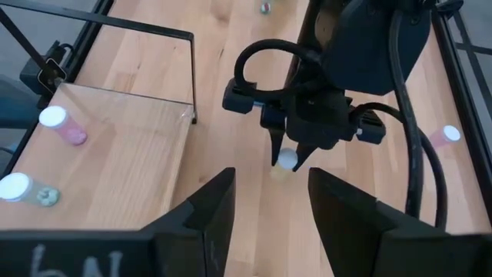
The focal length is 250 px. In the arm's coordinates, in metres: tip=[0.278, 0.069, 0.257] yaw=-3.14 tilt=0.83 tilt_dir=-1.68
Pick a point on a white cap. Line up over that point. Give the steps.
White cap: at (16, 183)
Going straight down, the gripper lands at: (229, 236)
Error right in the image ≈ -0.217 m
Error up in the image ≈ 0.035 m
Image right, in the arm's axes = (cos(yaw), sin(yaw)) = (cos(-3.14), sin(-3.14)) = (-1.000, -0.002)
Image up, in the arm's axes = (-sin(yaw), cos(yaw)) = (0.002, -1.000)
Move = error right × image right + error up × image up = -0.217 × (-1.000, -0.002) + 0.035 × (0.002, -1.000) = (0.217, -0.035) m
New position = tip + move = (0.278, 0.069) + (0.217, -0.035) = (0.495, 0.034) m
Distance to move = √(0.217² + (-0.035)²) = 0.220 m
Lined up already (within 0.02 m)? 0.220 ≥ 0.02, so no
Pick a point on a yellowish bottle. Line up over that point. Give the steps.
Yellowish bottle: at (286, 164)
Going straight down, the gripper lands at: (229, 236)
Error right in the image ≈ 0.065 m
Error up in the image ≈ 0.080 m
Image right, in the arm's axes = (cos(yaw), sin(yaw)) = (cos(-3.14), sin(-3.14)) = (-1.000, -0.002)
Image up, in the arm's axes = (-sin(yaw), cos(yaw)) = (0.002, -1.000)
Move = error right × image right + error up × image up = 0.065 × (-1.000, -0.002) + 0.080 × (0.002, -1.000) = (-0.065, -0.080) m
New position = tip + move = (0.278, 0.069) + (-0.065, -0.080) = (0.213, -0.011) m
Distance to move = √((-0.065)² + (-0.080)²) = 0.103 m
Lined up already (within 0.02 m)? 0.103 ≥ 0.02, so no
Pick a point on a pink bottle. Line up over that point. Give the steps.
Pink bottle: at (57, 120)
Going straight down, the gripper lands at: (229, 236)
Error right in the image ≈ -0.201 m
Error up in the image ≈ 0.106 m
Image right, in the arm's axes = (cos(yaw), sin(yaw)) = (cos(-3.14), sin(-3.14)) = (-1.000, -0.002)
Image up, in the arm's axes = (-sin(yaw), cos(yaw)) = (0.002, -1.000)
Move = error right × image right + error up × image up = -0.201 × (-1.000, -0.002) + 0.106 × (0.002, -1.000) = (0.201, -0.106) m
New position = tip + move = (0.278, 0.069) + (0.201, -0.106) = (0.479, -0.037) m
Distance to move = √(0.201² + (-0.106)²) = 0.227 m
Lined up already (within 0.02 m)? 0.227 ≥ 0.02, so no
